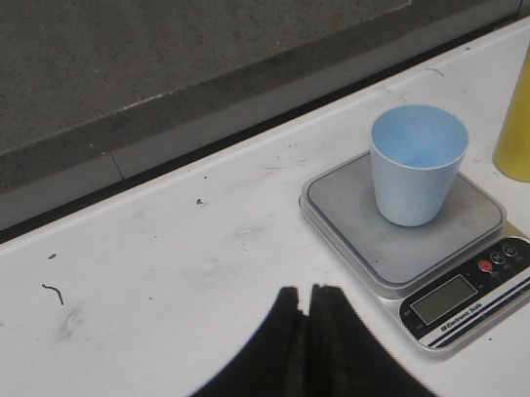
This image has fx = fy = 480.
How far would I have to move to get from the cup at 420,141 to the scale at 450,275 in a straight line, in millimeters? 116 mm
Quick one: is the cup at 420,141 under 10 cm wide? yes
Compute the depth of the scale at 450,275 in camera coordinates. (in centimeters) 40.4 cm
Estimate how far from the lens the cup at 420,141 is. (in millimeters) 406 mm
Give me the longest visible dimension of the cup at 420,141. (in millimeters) 100 mm
